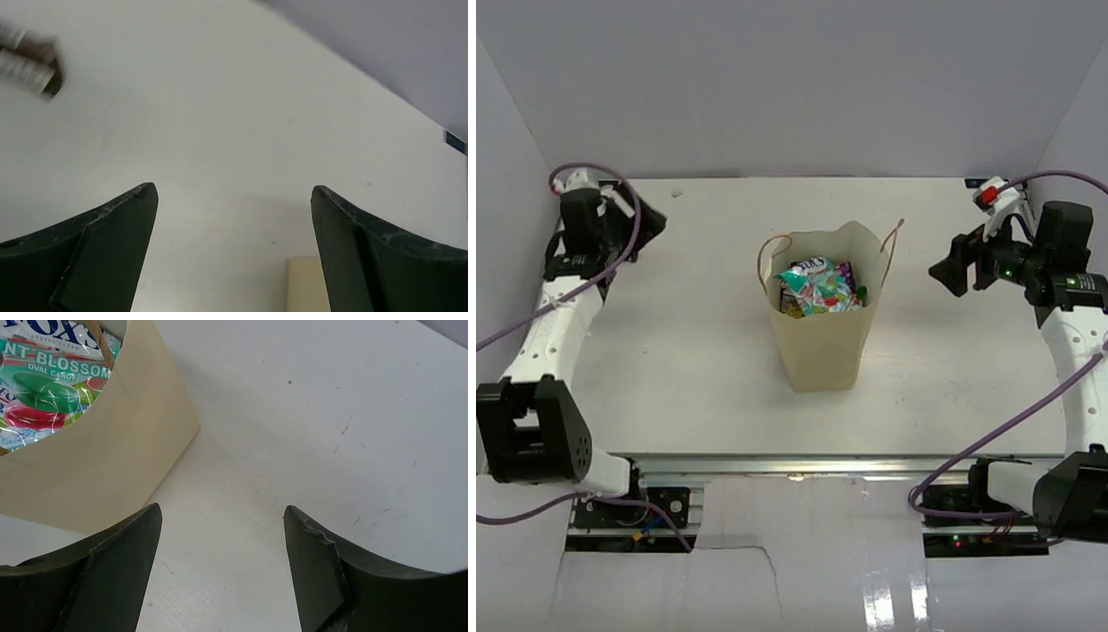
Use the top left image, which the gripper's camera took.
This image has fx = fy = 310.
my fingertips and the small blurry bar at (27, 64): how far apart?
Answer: 10.9 inches
